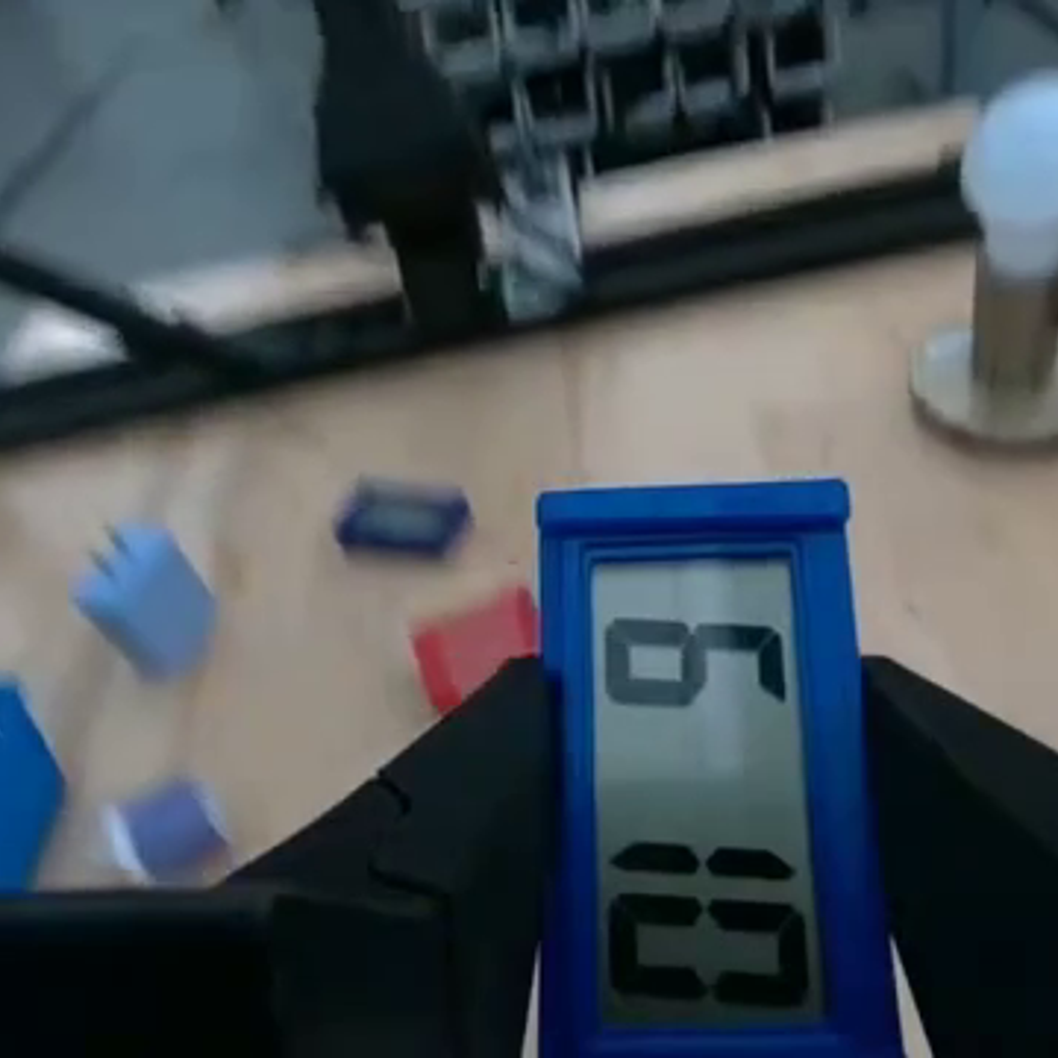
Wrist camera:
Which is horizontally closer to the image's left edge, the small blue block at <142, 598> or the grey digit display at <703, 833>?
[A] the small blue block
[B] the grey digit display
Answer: A
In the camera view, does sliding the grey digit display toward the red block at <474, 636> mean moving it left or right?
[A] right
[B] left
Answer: B
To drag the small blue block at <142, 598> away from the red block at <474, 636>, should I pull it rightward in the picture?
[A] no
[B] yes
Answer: A
